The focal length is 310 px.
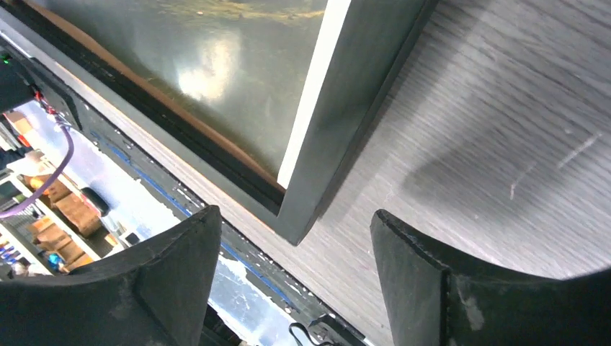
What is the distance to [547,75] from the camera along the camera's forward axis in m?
0.092

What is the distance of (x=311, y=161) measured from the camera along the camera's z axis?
0.528 ft

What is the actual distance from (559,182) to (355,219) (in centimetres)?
10.7

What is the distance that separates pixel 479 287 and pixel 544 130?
0.072 metres

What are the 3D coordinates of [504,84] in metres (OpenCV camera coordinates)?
(0.066, -0.030, 0.100)

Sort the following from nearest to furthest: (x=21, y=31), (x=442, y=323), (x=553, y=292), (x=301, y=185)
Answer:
1. (x=553, y=292)
2. (x=442, y=323)
3. (x=301, y=185)
4. (x=21, y=31)

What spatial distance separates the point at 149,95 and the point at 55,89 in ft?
0.791

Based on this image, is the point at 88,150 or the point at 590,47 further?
the point at 88,150

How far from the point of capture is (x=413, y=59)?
0.369ft

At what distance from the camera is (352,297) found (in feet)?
0.890

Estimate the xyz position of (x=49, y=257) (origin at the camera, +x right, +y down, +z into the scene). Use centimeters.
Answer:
(-272.8, 87.2, 332.9)

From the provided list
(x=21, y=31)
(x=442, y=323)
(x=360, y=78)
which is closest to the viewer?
(x=442, y=323)

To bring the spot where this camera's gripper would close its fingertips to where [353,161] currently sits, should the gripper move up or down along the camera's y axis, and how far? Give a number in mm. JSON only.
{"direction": "up", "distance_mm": 26}

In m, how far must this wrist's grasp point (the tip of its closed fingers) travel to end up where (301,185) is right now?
0.031

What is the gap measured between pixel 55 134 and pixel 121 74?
0.478m

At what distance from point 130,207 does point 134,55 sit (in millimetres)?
467

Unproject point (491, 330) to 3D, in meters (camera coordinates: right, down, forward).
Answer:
(0.036, 0.029, 0.059)

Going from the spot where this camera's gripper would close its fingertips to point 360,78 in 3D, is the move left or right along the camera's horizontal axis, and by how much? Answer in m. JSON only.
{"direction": "right", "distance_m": 0.025}

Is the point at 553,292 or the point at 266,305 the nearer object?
the point at 553,292

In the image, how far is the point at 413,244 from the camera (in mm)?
97

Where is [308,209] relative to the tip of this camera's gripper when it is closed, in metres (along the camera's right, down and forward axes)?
(0.007, 0.001, 0.036)

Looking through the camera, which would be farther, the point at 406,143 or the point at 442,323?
the point at 406,143

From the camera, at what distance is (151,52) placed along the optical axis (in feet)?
0.688

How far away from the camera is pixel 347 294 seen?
10.73 inches

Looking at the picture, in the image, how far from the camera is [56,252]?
3370mm

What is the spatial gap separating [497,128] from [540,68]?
0.078ft

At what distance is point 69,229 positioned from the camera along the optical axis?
11.074 feet
